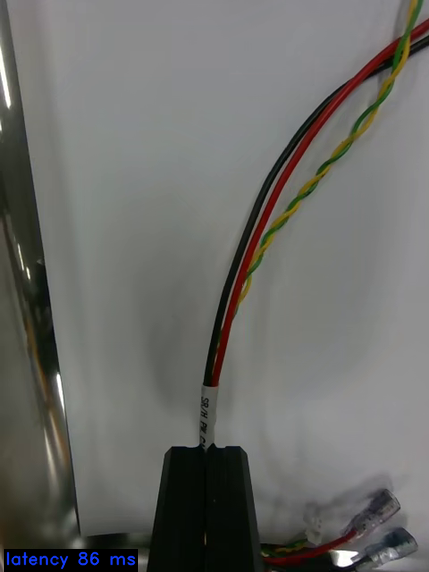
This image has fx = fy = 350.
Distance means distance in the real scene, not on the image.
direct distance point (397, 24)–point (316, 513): 15.2 centimeters
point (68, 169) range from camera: 9.7 centimeters
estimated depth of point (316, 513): 12.9 centimeters
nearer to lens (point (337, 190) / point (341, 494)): point (337, 190)
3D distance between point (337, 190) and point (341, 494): 10.6 centimeters
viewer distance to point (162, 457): 12.7 centimeters
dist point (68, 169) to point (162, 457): 10.1 centimeters
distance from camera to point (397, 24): 7.8 centimeters
